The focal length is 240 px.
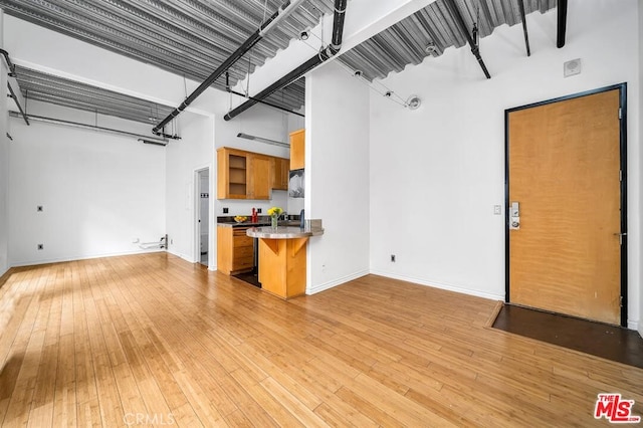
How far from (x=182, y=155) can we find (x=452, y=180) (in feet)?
20.9

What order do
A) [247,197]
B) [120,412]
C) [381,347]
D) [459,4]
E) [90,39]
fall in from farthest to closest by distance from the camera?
[247,197], [90,39], [459,4], [381,347], [120,412]

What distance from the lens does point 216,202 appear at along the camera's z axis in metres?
5.04

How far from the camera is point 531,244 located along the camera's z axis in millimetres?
3043

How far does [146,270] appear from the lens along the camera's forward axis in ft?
16.2

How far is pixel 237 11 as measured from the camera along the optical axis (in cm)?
280

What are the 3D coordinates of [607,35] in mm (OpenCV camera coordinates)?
(3146, -1963, 2596)

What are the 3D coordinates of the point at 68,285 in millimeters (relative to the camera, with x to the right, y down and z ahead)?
(-4233, 1203, 3951)

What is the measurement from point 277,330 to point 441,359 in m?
1.60

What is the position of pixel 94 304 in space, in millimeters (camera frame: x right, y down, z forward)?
(-3077, 1235, 3203)

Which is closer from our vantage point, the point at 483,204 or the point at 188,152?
the point at 483,204

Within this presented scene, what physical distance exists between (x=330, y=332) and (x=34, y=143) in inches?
303

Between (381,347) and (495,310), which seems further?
(495,310)

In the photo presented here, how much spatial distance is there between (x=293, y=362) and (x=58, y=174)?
7343 millimetres

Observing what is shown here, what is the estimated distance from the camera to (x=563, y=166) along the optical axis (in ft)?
9.34

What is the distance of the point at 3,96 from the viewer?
3154 millimetres

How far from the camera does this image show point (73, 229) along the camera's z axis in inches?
228

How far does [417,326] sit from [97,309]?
157 inches

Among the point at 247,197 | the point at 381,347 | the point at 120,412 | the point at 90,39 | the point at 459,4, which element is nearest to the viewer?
the point at 120,412

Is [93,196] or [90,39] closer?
[90,39]

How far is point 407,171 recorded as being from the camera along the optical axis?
13.6ft

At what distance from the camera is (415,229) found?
4074mm

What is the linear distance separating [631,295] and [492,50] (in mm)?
3357
